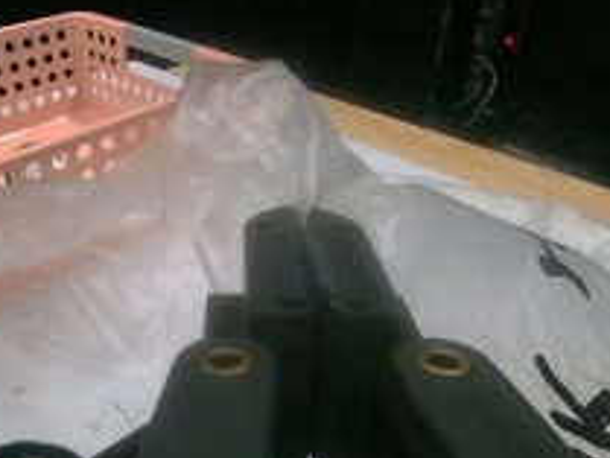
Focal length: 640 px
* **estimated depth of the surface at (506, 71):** 193.8 cm.
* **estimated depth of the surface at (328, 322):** 8.1 cm.
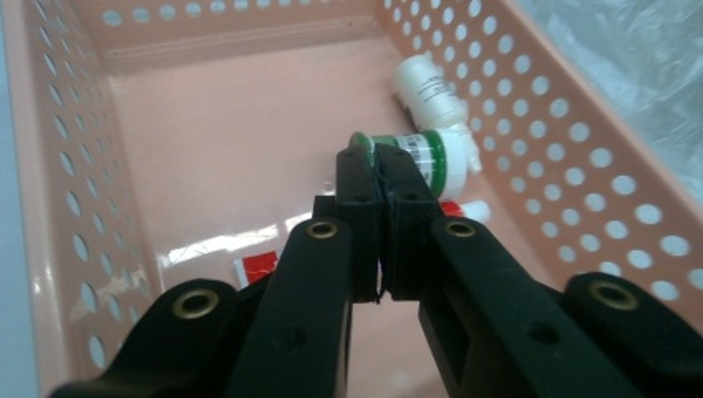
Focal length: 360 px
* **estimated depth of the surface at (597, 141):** 16.0 cm.
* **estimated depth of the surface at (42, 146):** 10.0 cm.
